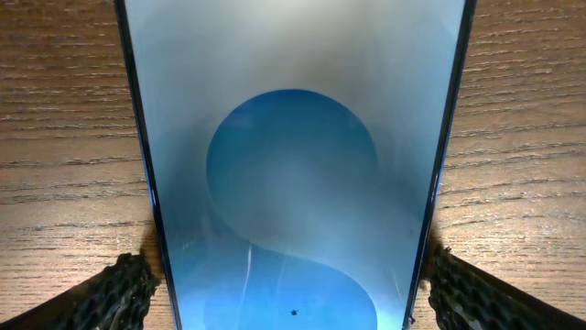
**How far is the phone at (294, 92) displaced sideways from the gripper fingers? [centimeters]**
right: 0.1 centimeters

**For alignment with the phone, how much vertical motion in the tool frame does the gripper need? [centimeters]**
up: 5.6 centimeters

